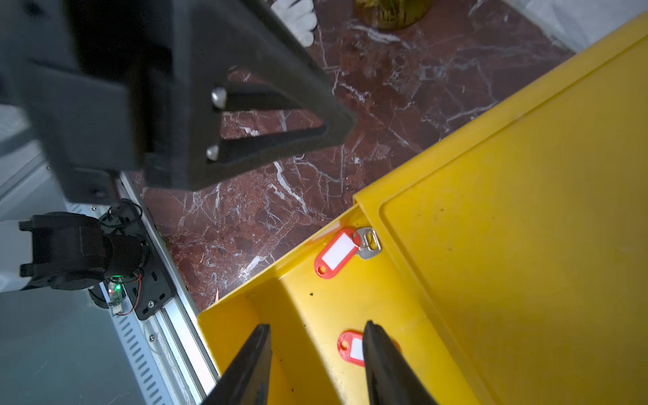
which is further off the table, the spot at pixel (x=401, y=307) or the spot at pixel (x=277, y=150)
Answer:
It's the spot at pixel (x=277, y=150).
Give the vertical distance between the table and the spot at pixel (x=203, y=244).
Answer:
It's 0.0 centimetres up.
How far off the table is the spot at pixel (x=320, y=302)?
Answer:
Its height is 15.0 centimetres.
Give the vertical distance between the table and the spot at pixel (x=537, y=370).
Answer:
Its height is 22.0 centimetres.
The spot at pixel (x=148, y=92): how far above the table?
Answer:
Its height is 31.0 centimetres.
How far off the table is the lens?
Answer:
The camera is at 35.9 centimetres.
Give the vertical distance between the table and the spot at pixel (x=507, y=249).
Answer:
Its height is 22.0 centimetres.
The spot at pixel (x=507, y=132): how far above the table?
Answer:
Its height is 22.2 centimetres.
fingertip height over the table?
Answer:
The tips are 25.7 centimetres up.
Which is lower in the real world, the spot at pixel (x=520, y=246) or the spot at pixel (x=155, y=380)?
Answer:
The spot at pixel (x=155, y=380) is lower.
